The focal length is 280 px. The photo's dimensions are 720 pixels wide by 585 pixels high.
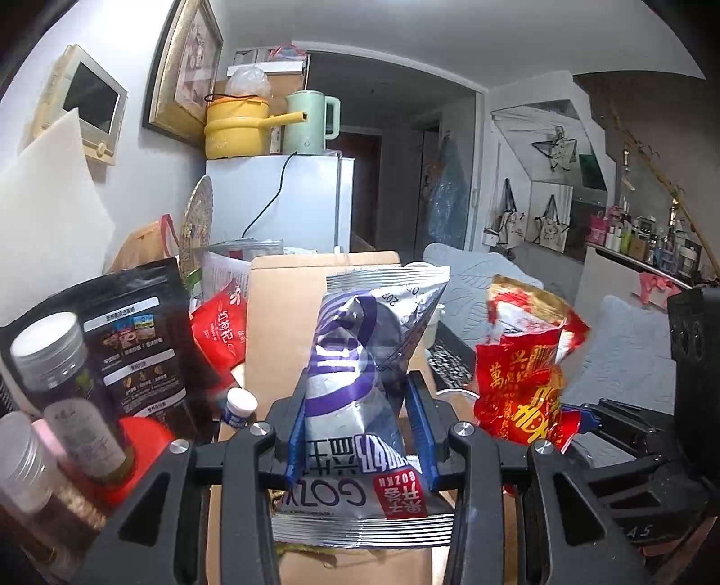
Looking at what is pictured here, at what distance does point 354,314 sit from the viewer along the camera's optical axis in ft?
0.330

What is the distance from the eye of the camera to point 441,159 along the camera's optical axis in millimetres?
2044

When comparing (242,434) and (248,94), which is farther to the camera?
(248,94)

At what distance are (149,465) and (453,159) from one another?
7.861 feet

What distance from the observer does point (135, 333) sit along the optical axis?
20.0 cm

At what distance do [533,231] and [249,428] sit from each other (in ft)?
8.395

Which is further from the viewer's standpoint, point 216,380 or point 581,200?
point 581,200

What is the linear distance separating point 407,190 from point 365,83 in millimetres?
1572

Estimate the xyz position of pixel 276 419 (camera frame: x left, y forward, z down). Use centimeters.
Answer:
(2.7, 8.4, 3.8)

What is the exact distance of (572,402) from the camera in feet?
1.790

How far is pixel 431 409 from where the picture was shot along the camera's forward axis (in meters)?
0.089

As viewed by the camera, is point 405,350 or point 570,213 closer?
point 405,350

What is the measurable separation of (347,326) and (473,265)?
2.549 feet

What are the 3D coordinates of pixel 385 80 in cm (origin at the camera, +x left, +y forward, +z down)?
(-20.5, 160.8, -172.9)

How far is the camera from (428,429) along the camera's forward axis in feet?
0.264

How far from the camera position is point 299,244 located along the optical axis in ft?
3.053

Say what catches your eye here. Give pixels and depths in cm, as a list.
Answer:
- black pouch [139, 341]: 20.3 cm
- red pouch [221, 328]: 40.1 cm
- open cardboard box [279, 306]: 35.4 cm
- fridge [279, 202]: 84.9 cm

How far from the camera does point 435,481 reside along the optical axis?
0.064 metres
